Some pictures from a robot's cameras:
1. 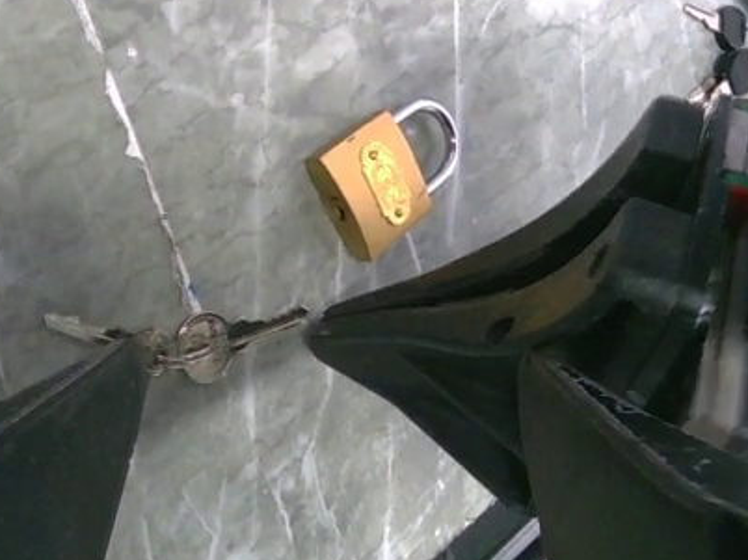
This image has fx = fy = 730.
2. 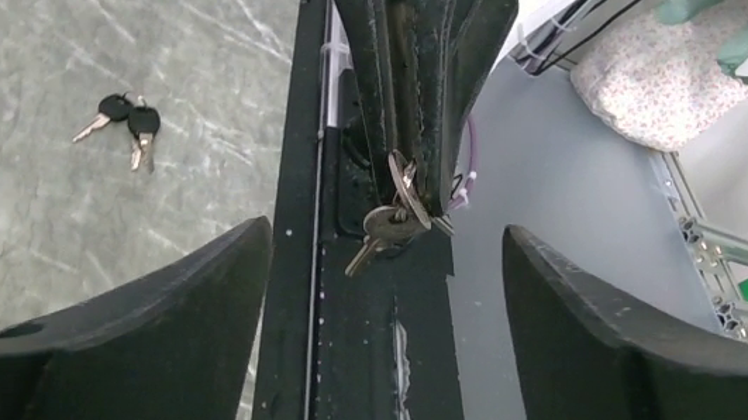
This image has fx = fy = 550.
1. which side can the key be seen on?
left
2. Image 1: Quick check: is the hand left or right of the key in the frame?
left
